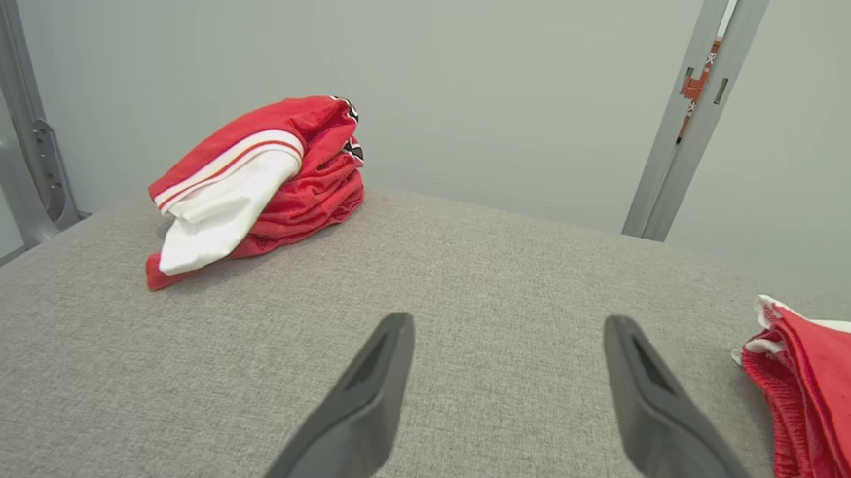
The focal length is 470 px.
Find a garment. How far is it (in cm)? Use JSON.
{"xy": [266, 184], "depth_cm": 29.8}
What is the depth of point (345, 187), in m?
0.371
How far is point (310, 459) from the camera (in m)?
0.069
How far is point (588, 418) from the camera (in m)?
0.245
